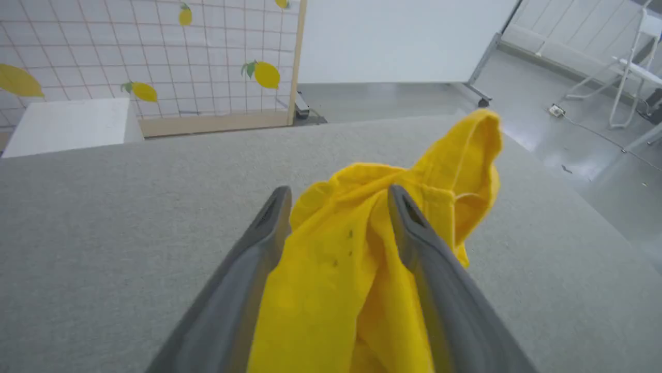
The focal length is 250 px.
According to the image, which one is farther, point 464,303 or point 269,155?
point 269,155

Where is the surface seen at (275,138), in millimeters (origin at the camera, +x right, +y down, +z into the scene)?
(-76, -55, 360)

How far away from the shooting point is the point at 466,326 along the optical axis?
5.7 cm

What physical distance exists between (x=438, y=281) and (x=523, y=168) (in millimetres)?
491

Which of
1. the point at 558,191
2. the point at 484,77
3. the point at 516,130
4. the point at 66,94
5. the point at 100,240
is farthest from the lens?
the point at 484,77

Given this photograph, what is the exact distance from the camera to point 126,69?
0.625 metres

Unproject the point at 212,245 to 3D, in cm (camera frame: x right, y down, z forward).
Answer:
(-10.2, 6.0, 22.0)

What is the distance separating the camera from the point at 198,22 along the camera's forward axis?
24.33 inches

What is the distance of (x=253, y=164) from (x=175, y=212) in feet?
0.330

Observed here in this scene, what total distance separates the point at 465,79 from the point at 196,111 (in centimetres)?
147.8

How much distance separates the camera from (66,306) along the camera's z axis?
16.6 cm

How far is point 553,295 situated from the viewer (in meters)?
0.262

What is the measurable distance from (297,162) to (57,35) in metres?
0.655

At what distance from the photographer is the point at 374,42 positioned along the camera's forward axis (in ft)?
3.536

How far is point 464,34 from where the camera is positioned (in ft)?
4.083

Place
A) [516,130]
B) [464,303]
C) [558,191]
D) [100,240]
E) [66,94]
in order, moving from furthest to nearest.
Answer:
[516,130], [66,94], [558,191], [100,240], [464,303]

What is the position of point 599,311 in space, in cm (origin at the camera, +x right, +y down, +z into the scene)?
(30.1, 15.0, 26.1)

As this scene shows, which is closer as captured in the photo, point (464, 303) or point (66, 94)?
point (464, 303)

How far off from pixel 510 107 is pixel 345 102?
1.163 metres

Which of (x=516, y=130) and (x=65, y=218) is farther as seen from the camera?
(x=516, y=130)

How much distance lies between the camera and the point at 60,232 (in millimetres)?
200

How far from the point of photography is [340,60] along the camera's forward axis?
1.072 m
